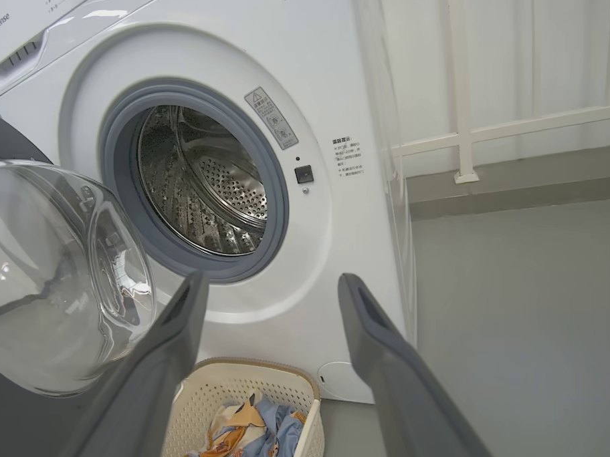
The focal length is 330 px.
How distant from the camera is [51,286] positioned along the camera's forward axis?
295 mm

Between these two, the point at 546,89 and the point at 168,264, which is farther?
the point at 546,89

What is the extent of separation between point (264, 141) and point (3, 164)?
0.281m

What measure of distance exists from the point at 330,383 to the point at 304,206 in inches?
13.46

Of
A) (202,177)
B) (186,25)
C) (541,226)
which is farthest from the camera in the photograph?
(541,226)

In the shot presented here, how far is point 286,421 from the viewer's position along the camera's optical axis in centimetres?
52.2

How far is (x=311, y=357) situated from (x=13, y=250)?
18.13 inches

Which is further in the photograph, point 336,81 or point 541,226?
point 541,226

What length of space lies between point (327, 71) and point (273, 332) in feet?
1.368

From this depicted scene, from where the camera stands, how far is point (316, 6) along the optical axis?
31.6cm

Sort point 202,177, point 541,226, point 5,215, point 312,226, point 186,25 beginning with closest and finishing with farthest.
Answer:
1. point 5,215
2. point 186,25
3. point 312,226
4. point 202,177
5. point 541,226

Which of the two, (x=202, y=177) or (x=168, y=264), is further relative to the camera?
(x=202, y=177)

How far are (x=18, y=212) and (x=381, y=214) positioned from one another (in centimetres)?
38.6

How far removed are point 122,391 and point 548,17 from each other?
1.265m

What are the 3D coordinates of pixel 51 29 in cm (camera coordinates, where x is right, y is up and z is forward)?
(-34.3, 27.2, 39.6)

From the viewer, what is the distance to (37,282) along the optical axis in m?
0.282

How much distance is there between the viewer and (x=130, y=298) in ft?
1.286

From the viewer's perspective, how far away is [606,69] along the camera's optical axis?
965 millimetres

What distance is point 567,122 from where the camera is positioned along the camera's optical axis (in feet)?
3.428

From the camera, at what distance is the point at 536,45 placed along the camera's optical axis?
967 mm

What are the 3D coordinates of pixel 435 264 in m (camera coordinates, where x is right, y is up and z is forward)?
(0.347, -0.098, 0.947)

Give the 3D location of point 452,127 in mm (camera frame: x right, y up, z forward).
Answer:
(471, 327, 1130)

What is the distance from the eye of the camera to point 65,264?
1.042 ft
